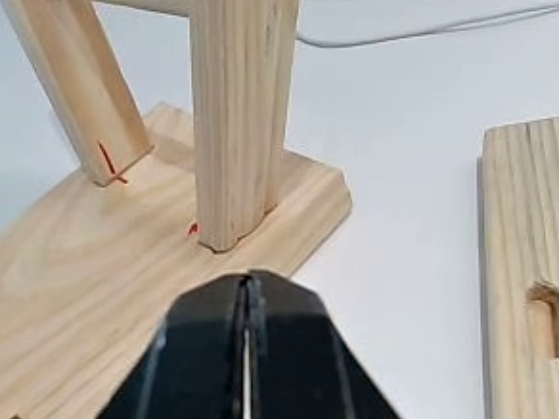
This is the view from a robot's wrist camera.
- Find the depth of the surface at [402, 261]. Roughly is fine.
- 0.26 m
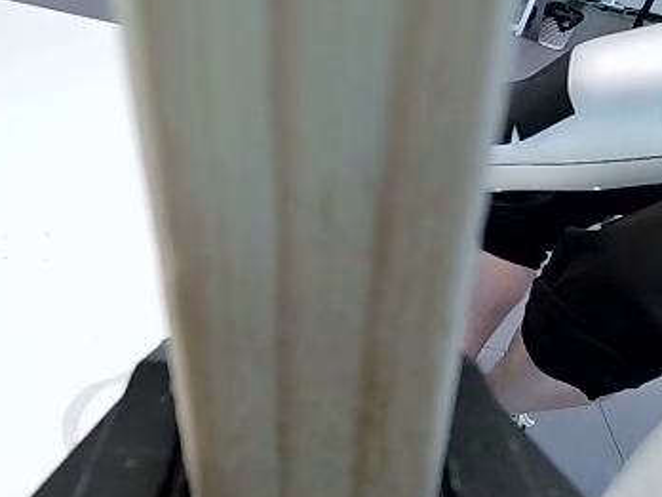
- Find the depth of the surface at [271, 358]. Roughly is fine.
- 0.05 m
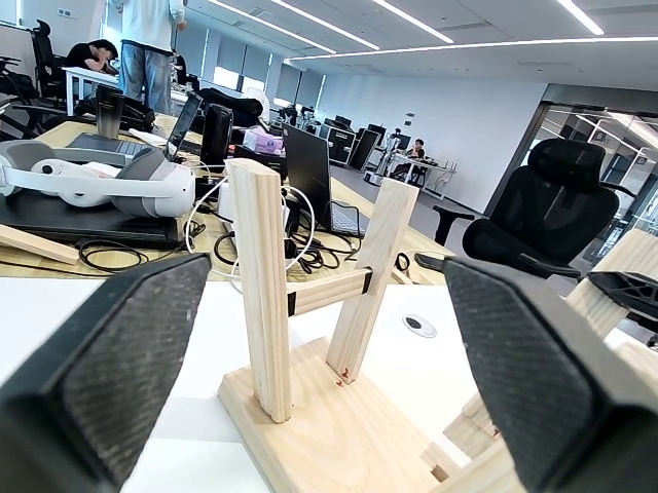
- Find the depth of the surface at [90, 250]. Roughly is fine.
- 0.46 m
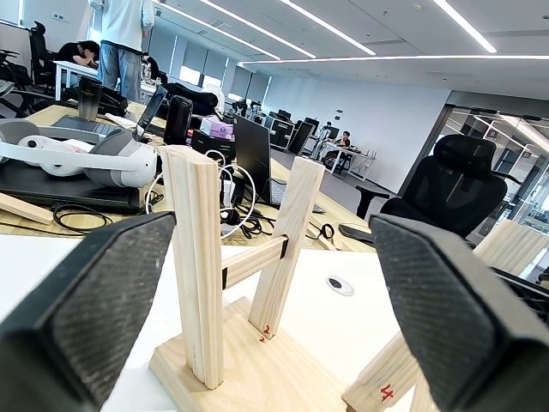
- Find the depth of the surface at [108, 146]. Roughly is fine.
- 0.50 m
